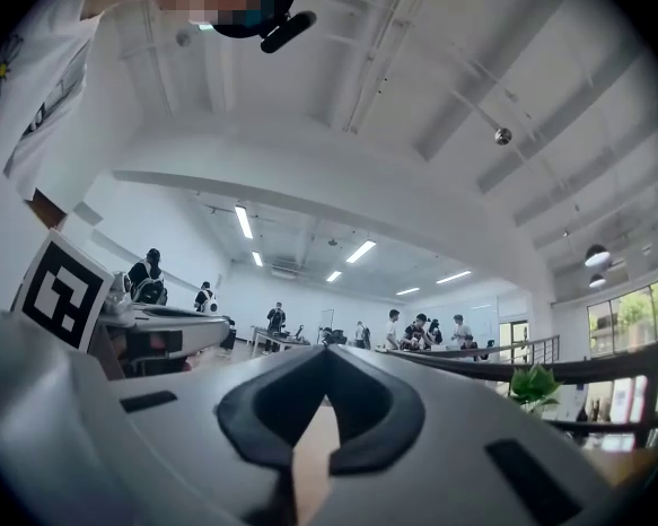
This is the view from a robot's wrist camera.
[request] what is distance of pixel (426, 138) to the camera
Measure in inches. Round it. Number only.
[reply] 75
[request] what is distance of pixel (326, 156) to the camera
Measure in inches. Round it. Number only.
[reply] 66
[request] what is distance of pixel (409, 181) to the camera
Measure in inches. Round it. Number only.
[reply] 76
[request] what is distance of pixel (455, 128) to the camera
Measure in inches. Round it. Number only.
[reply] 60
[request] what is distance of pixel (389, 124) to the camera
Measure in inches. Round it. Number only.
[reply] 72
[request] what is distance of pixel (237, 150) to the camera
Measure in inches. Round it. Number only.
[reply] 56
